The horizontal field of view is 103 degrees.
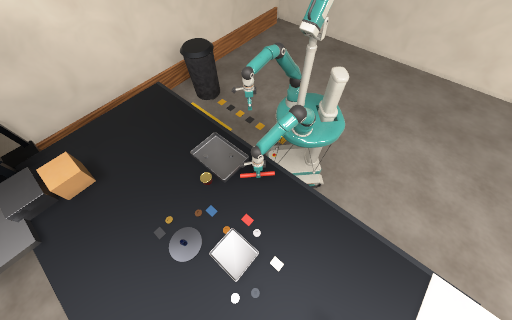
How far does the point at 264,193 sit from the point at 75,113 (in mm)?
2620

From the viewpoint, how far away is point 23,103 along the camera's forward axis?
2079 millimetres

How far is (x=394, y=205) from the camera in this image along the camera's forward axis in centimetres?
210.3

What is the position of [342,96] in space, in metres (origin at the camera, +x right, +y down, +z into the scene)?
(1.251, -0.919, 2.987)

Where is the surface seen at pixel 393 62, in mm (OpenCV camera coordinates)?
(2260, -1602, 3393)

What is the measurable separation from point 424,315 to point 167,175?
1557mm

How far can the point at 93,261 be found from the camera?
3.637ft

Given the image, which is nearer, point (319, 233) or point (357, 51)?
point (319, 233)

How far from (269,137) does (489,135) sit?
3.195 m

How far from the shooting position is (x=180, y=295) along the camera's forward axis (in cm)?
101.6

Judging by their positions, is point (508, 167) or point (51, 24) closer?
point (51, 24)

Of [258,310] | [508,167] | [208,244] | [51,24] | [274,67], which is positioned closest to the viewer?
[258,310]

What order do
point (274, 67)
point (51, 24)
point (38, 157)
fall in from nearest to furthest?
point (38, 157) < point (51, 24) < point (274, 67)

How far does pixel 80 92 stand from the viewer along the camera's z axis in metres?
2.393

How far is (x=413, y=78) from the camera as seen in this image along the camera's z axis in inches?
124.55

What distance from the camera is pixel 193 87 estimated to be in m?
3.175

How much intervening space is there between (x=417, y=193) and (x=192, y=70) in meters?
2.945

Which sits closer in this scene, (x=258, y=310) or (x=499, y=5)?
(x=258, y=310)

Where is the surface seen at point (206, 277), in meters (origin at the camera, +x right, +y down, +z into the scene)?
(-0.253, 0.601, 1.055)

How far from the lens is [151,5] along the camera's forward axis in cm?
245.7

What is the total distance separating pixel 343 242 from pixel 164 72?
120.07 inches

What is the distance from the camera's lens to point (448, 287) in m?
1.002

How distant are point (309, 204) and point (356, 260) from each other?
1.207 ft
